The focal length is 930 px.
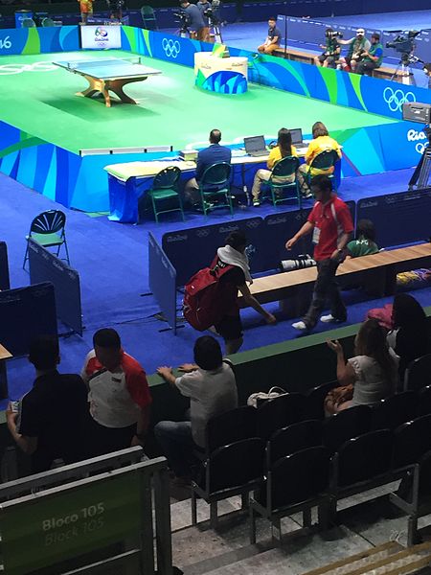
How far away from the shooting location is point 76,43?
25.8 m

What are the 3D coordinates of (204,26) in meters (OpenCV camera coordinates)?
(-0.30, -7.05, 25.20)

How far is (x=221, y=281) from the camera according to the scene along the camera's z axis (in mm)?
8094

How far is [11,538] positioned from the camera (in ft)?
13.6

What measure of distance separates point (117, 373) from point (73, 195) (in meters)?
8.33

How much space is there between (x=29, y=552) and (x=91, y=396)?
5.66 feet

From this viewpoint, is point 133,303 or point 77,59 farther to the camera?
point 77,59

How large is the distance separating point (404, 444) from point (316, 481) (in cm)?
64

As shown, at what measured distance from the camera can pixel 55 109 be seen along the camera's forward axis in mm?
18656

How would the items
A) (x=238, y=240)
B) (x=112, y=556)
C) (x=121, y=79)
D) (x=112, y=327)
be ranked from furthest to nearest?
1. (x=121, y=79)
2. (x=112, y=327)
3. (x=238, y=240)
4. (x=112, y=556)

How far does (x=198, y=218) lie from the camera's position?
13.3 m

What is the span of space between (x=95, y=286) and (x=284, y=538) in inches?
227

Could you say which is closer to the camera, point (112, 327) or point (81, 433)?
point (81, 433)

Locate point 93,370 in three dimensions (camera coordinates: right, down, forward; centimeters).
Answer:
(-79, 54, 605)

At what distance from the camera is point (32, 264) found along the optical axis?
10.1 metres

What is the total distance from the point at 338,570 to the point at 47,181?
412 inches

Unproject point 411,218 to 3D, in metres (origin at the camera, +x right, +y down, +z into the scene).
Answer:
(2.52, -0.88, 11.98)

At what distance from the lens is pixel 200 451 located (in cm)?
620

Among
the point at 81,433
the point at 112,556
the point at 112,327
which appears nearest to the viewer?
the point at 112,556

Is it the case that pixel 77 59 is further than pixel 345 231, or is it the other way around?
pixel 77 59

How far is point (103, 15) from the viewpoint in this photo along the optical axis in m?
30.7

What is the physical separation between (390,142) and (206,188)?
410 cm

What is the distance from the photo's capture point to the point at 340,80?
19.1 meters
